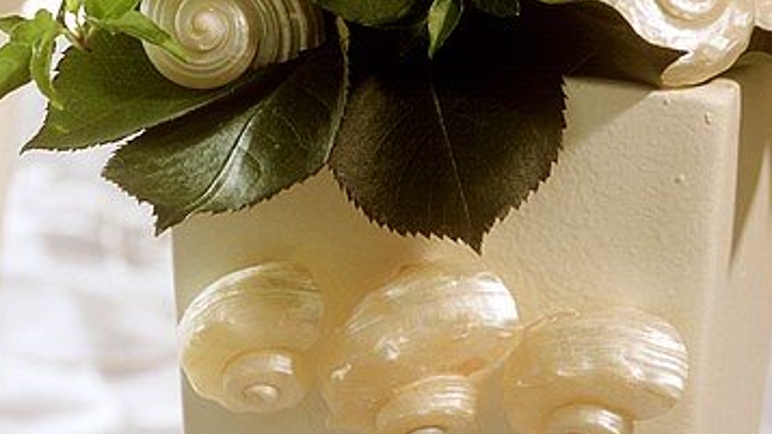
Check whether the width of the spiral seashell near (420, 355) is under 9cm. Yes
